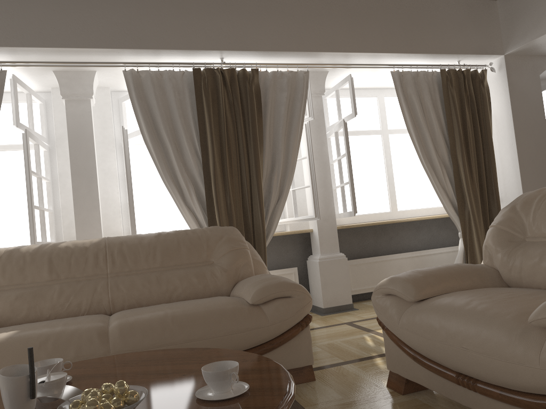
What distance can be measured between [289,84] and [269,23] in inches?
20.7

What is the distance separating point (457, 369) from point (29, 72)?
376 centimetres

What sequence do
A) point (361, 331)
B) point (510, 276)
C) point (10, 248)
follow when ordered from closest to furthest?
point (510, 276), point (10, 248), point (361, 331)

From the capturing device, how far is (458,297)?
1932mm

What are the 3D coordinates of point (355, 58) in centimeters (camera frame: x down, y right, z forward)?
(-133, 75, 429)

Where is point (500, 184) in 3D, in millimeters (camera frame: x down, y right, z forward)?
(-204, 2324, 4820)

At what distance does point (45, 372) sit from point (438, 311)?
4.78 ft

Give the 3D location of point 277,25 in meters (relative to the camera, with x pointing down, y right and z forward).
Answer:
(-1.50, 0.04, 3.94)

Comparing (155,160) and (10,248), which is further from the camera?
(155,160)

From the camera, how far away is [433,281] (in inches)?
84.5

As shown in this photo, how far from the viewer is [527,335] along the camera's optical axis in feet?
4.86

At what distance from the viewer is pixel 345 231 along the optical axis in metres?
4.96

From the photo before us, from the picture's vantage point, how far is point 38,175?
383 centimetres

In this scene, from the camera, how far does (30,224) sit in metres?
3.58

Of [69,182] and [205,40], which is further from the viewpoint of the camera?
[69,182]

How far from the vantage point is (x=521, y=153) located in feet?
15.1

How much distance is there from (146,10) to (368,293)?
3407 millimetres

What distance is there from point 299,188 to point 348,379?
227 centimetres

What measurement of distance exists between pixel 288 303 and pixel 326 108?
10.0 ft

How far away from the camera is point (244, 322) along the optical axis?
2425 millimetres

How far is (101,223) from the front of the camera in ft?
12.8

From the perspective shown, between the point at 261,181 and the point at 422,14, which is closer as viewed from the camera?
the point at 261,181

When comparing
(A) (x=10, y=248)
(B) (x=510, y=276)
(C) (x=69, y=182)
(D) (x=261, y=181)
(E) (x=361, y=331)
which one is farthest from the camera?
(C) (x=69, y=182)
